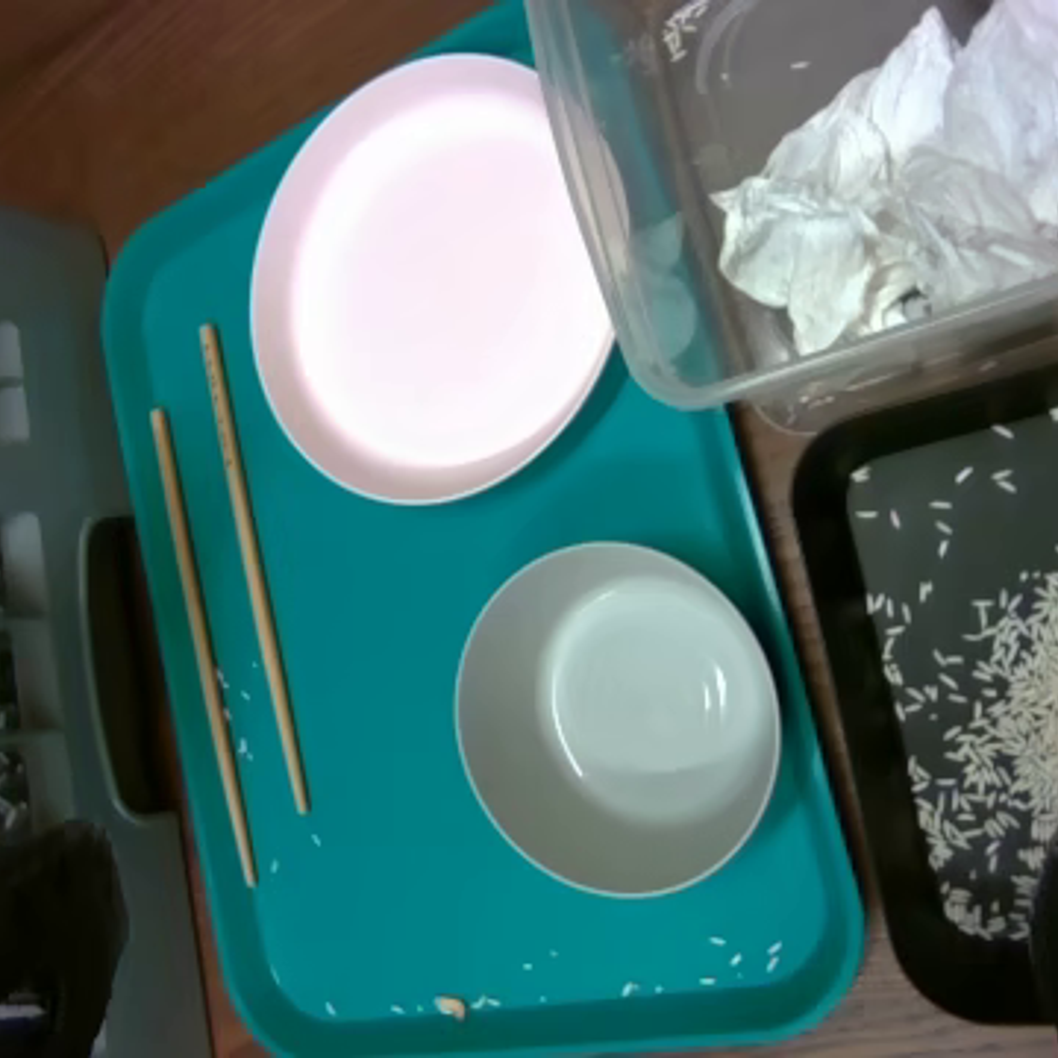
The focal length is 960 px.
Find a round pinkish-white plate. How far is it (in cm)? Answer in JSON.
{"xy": [427, 312], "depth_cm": 41.0}
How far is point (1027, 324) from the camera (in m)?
0.256
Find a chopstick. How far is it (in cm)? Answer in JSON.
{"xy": [213, 348], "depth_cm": 46.7}
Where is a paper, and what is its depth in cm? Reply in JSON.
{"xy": [906, 204], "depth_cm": 26.7}
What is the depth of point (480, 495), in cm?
39.9
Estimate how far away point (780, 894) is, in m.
0.338
